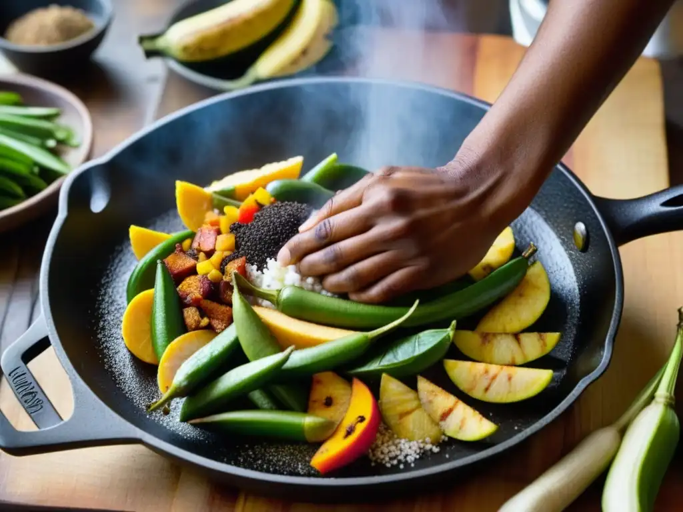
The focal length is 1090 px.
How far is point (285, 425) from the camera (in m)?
0.600
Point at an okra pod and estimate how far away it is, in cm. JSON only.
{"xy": [271, 425], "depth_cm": 60.2}
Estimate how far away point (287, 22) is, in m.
0.875
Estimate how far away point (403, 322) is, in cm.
63.7
